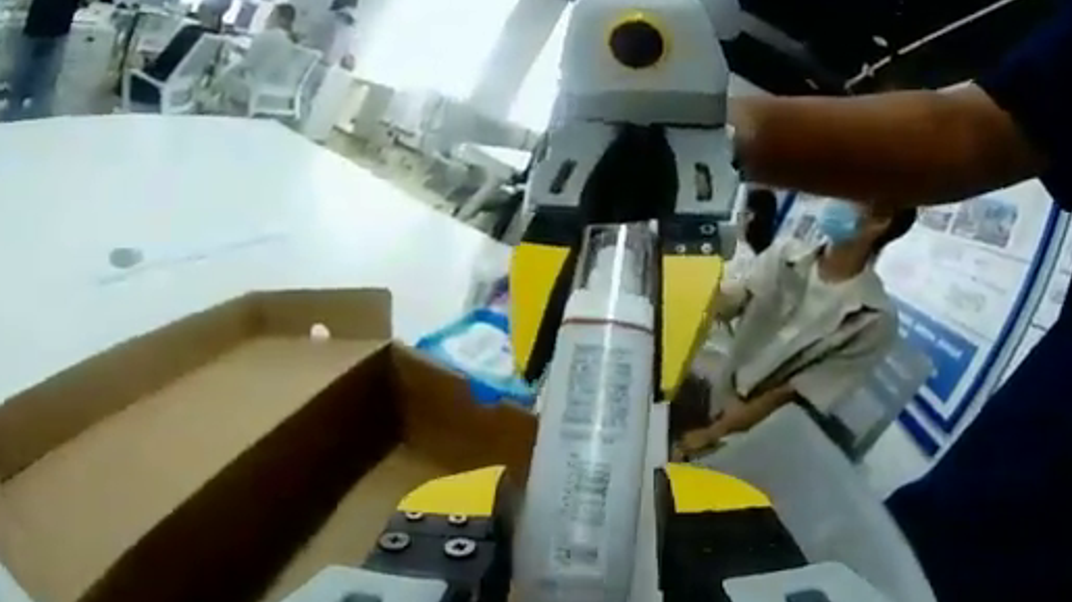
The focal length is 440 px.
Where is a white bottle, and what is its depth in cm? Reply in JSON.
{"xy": [581, 503], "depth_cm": 8.9}
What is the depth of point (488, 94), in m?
4.54
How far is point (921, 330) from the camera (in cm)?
147.7
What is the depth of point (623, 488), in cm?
9.3
